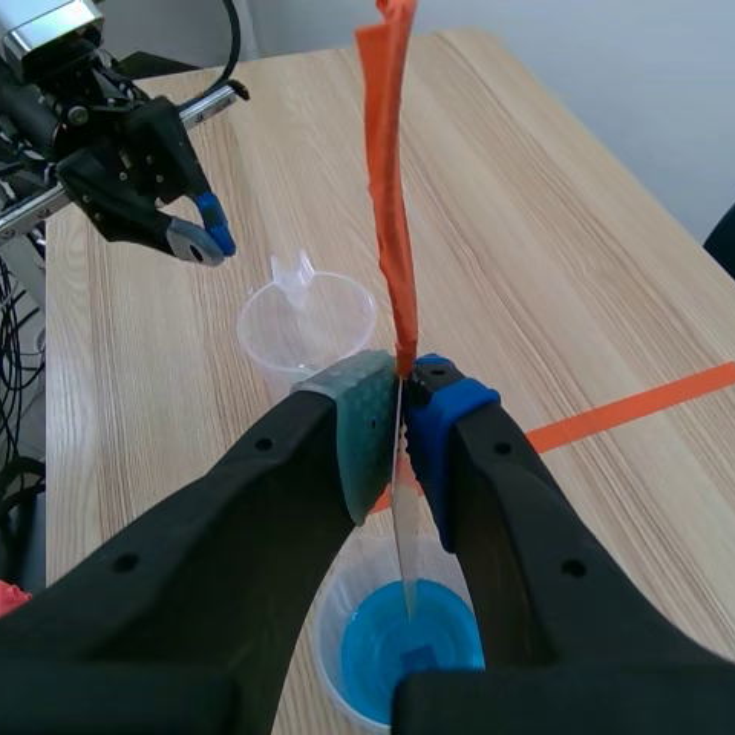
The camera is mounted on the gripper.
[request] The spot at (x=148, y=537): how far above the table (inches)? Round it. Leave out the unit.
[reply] 13
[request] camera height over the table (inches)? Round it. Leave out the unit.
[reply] 16
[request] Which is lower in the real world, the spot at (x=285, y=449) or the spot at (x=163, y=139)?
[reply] spot at (x=163, y=139)
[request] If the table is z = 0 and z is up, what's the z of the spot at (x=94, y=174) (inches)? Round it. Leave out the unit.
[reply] 8
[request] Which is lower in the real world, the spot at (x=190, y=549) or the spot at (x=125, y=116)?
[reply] spot at (x=125, y=116)
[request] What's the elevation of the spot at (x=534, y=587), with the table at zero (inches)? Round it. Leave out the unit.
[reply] 13
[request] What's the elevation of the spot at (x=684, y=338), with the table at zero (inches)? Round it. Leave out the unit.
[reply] 0
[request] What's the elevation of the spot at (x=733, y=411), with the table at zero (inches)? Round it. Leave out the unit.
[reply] 0
